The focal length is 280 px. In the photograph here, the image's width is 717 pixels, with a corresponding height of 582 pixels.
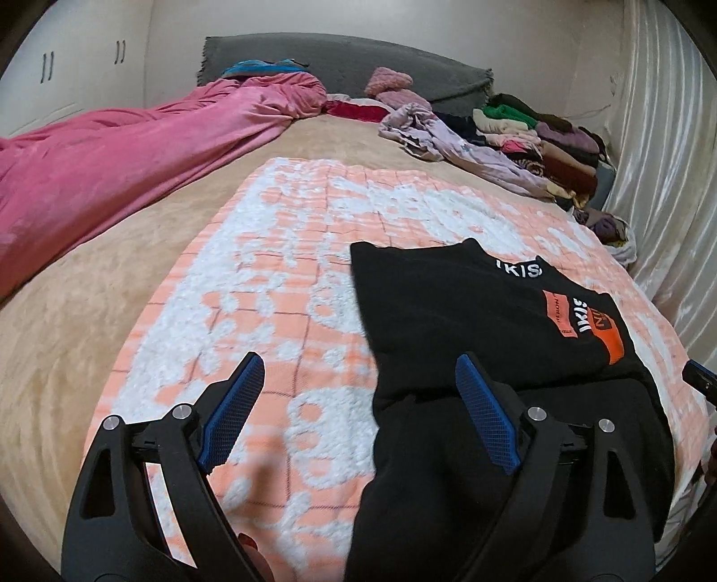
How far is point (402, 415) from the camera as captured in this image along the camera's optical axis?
0.515 feet

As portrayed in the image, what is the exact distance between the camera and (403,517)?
4.01 inches

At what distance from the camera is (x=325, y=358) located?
0.20m

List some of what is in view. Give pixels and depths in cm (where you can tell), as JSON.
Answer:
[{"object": "orange-and-white blanket", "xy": [278, 251], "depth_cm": 28.8}, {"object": "pink duvet", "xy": [112, 157]}]

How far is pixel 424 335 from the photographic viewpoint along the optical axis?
0.20 meters

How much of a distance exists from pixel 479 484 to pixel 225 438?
148 mm

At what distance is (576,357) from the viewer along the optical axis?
20.9 cm

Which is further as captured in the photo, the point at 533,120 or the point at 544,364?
the point at 533,120

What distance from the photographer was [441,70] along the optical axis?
1.48 metres

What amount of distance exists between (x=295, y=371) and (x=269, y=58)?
2.10 meters

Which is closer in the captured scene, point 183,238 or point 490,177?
point 183,238

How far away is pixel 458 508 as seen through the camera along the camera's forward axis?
0.11 metres

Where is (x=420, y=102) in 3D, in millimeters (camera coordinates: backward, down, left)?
(-1383, -1112, -376)

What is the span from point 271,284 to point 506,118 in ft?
6.08

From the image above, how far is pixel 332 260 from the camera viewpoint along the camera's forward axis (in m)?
0.29

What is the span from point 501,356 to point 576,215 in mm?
1728

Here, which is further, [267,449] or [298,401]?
[298,401]

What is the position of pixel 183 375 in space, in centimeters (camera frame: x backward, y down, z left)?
(-16.3, 6.5, 12.6)
